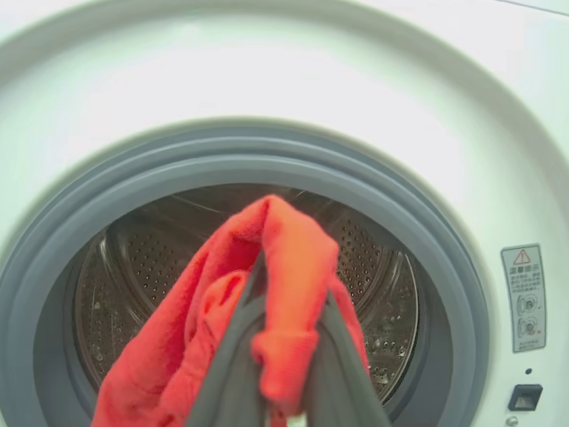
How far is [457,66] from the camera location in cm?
17.3

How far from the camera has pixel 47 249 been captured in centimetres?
19.1

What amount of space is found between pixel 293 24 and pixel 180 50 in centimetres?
5.8

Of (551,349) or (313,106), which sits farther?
(551,349)

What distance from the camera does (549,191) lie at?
7.66 inches

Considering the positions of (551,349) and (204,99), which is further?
(551,349)

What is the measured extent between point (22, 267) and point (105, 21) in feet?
0.482

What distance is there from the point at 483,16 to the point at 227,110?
13.3 cm

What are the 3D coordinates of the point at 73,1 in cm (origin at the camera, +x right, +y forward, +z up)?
(-10.0, 15.5, 10.1)

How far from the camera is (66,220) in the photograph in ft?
0.617

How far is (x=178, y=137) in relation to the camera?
17.9cm

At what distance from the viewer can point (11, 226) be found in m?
0.188

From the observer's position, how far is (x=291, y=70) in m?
0.173

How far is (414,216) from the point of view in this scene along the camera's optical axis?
0.196m

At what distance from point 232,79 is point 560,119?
178 mm

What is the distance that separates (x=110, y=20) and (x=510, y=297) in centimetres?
28.5

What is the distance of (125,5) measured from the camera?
160 millimetres

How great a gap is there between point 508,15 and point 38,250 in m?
0.282

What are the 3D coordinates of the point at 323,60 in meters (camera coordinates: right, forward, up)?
(0.020, 0.172, 0.078)

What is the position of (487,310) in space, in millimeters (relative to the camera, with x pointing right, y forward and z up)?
(136, 216, -66)

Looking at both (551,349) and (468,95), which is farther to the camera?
(551,349)
